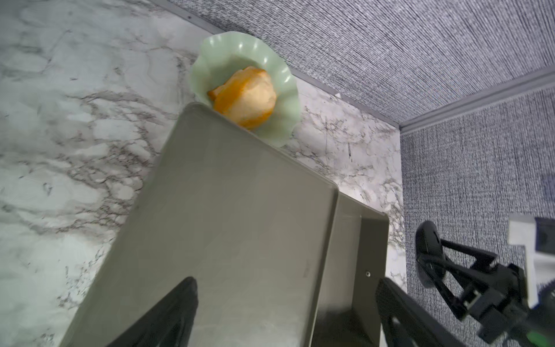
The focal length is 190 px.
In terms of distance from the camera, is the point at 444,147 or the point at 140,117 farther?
the point at 444,147

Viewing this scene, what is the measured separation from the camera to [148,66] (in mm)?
341

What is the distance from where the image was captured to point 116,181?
302mm

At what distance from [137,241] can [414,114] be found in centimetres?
86.6

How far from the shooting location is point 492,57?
0.481m

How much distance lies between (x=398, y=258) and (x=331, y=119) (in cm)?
50.2

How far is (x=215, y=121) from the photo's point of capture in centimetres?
18.6

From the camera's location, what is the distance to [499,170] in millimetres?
564

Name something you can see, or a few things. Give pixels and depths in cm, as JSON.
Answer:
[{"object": "cabinet", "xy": [225, 210], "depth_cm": 18.2}]

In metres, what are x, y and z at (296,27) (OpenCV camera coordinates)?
(0.032, -0.313, 0.437)

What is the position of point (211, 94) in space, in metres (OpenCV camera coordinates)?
(-0.132, -0.143, 0.362)

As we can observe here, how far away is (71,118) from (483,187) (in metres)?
0.975

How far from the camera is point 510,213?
533 millimetres

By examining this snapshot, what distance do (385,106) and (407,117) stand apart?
0.415 ft

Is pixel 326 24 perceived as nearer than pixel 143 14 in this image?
No

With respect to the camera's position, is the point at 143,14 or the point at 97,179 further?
the point at 143,14

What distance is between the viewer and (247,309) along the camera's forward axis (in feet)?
0.604

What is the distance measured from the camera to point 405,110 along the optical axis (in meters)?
0.703
